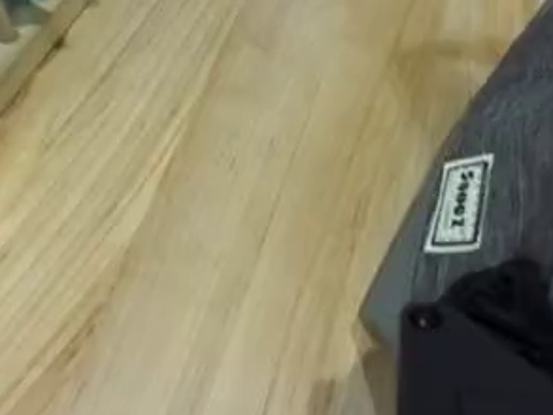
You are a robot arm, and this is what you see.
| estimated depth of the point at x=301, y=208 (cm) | 27.5 |
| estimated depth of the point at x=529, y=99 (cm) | 21.8 |
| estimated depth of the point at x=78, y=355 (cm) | 24.5 |
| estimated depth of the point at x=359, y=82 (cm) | 30.7 |
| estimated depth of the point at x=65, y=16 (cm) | 30.4 |
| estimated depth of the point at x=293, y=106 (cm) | 29.8 |
